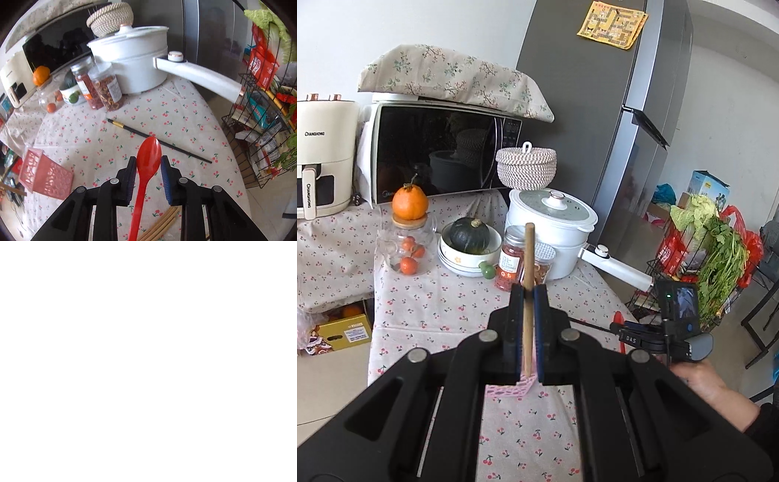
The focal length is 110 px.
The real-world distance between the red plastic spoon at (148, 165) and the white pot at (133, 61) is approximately 9 inches.
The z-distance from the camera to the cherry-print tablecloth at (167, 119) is 10 inches.
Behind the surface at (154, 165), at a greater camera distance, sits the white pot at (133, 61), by 5 inches.
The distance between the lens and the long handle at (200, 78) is 7 inches.
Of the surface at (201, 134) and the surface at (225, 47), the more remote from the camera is the surface at (225, 47).
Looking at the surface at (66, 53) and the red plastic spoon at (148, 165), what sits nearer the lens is the red plastic spoon at (148, 165).
